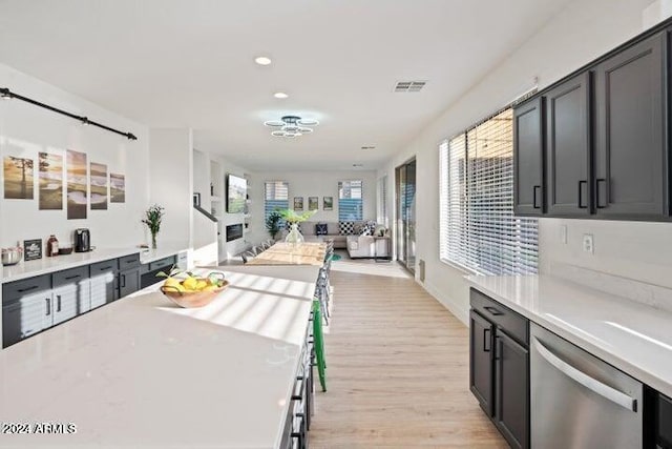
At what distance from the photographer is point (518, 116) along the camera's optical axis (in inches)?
102

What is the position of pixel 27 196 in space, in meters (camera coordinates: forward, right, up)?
(3.72, -2.88, 0.26)

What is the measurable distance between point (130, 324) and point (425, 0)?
2.48 metres

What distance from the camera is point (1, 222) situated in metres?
3.45

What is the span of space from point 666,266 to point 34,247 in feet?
15.7

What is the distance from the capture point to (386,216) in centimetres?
1125

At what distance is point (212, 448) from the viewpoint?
77 cm

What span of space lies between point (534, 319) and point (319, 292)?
2.25m

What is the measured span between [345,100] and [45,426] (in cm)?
442

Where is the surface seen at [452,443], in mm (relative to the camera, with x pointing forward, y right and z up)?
(2293, 668, -1258)

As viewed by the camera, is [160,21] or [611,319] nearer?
[611,319]

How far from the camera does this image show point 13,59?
3.42 m

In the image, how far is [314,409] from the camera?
2.68 m

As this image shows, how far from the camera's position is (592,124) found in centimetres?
188

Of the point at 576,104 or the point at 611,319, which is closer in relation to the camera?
the point at 611,319

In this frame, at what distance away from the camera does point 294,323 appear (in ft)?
5.26

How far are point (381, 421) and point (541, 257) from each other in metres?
1.62

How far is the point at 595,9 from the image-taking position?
2381 millimetres

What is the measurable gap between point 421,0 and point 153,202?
204 inches

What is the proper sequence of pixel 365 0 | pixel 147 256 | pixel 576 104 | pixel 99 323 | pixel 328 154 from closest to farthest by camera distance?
pixel 99 323
pixel 576 104
pixel 365 0
pixel 147 256
pixel 328 154

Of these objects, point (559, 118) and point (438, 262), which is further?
point (438, 262)

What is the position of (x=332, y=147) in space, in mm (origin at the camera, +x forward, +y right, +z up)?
(8344, -77, 1606)

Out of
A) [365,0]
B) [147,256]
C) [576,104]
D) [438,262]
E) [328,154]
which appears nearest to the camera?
[576,104]
